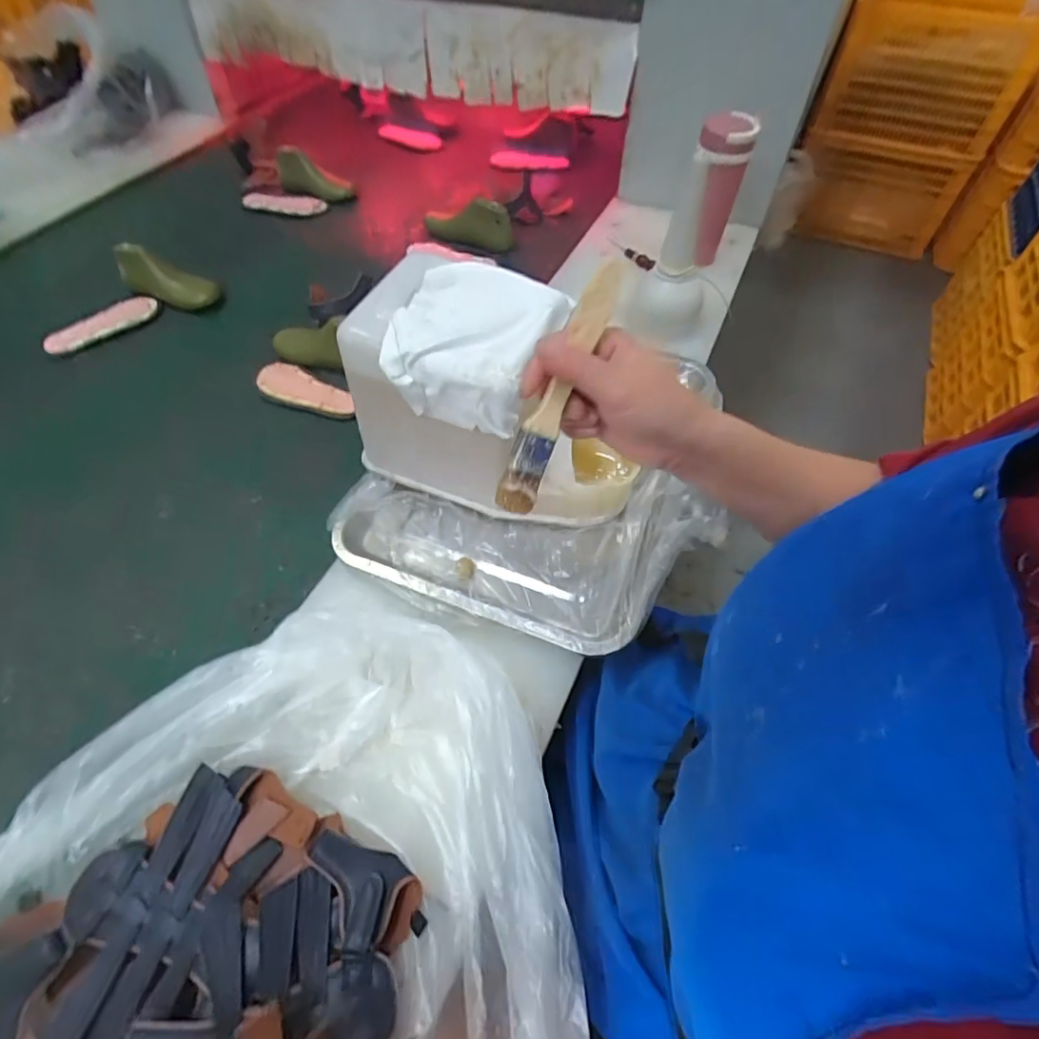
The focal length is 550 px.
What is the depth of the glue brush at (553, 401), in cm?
31.1
